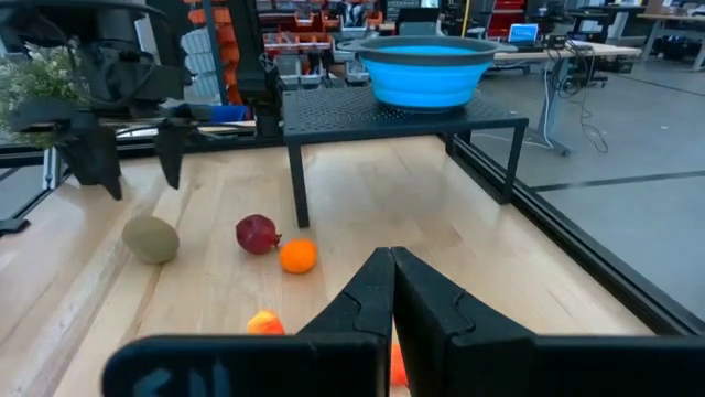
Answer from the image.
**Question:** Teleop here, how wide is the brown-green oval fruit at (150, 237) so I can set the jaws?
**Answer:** Approx. 6.5 centimeters.

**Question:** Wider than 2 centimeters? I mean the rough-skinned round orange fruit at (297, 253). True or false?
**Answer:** True.

